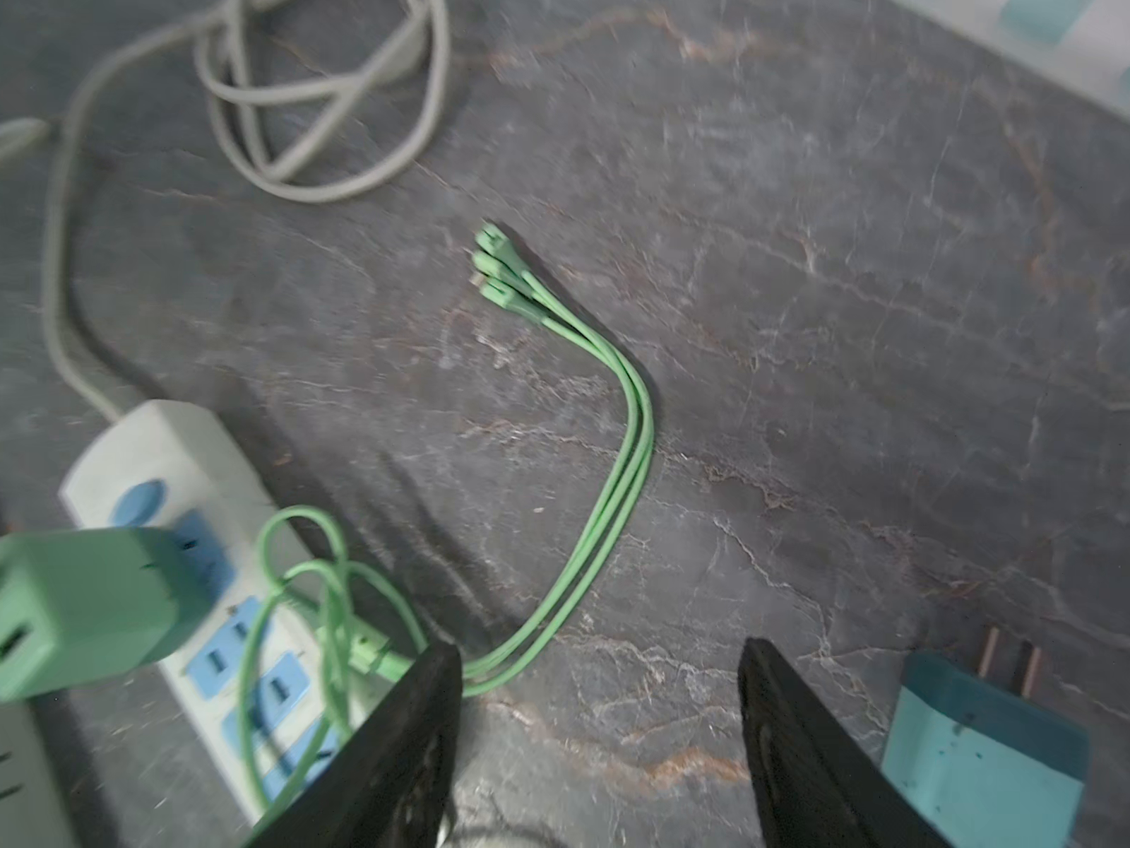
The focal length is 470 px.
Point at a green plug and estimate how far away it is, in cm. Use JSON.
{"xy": [78, 605], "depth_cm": 14.1}
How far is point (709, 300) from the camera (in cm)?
20.2
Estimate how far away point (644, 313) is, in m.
0.205
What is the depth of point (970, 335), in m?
0.186
